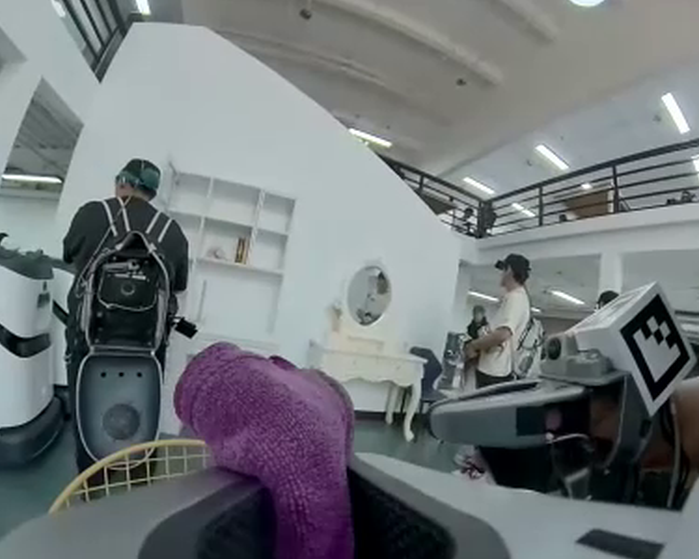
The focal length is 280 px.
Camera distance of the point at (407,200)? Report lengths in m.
approximately 2.89 m
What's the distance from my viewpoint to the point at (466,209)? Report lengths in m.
approximately 5.26 m
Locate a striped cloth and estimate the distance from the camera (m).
not visible
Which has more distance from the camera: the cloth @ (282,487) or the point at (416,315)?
the point at (416,315)
